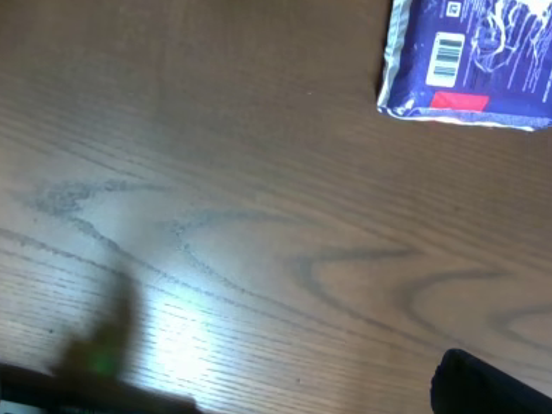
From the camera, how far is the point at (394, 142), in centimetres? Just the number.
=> 38.2
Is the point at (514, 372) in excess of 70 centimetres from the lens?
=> no
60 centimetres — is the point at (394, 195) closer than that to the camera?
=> yes
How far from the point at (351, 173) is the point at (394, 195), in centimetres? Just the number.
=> 4.3
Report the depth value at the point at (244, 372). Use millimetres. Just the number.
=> 409
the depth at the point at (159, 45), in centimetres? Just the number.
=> 32.6
